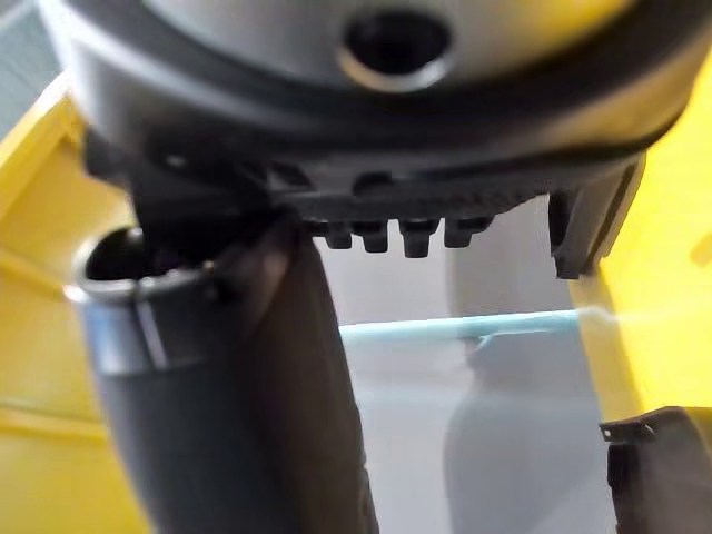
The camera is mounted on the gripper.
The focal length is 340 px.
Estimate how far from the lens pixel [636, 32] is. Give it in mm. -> It's roughly 39 millimetres from the lens.
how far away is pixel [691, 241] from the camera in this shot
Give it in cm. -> That's 9.7 centimetres.
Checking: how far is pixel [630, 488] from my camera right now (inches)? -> 3.3 inches from the camera.
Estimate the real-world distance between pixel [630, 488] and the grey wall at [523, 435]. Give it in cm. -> I'd say 4.0 centimetres.
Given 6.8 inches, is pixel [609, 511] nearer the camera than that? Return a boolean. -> true
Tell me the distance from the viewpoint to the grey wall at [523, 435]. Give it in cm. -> Estimated at 12.3 centimetres.
